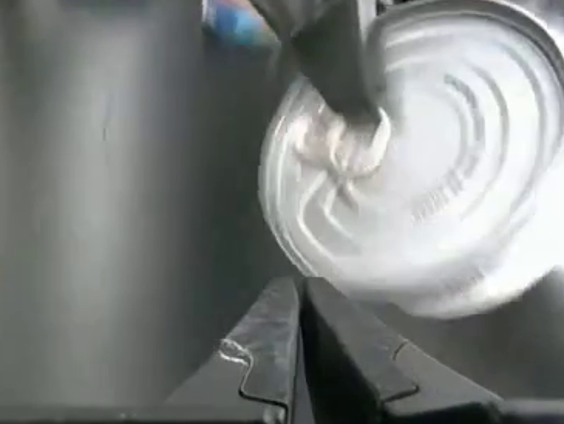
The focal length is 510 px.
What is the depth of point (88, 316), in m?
0.240
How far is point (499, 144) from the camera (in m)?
0.147
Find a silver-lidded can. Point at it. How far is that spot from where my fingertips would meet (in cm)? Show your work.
Where the fingertips would meet: pixel (308, 307), depth ≈ 10.9 cm
Silver-lidded can: pixel (433, 235), depth ≈ 15.1 cm
Ahead = object depth - fingertip depth = 15.1 - 10.9 = 4.2 cm
Right of the fingertips ≈ 4.1 cm
Down from the fingertips ≈ -1.4 cm
Total distance = sqrt(ahead^2 + right^2 + down^2) = sqrt(4.2^2 + 4.1^2 + (-1.4)^2) = 6.0 cm
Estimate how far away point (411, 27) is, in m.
0.156
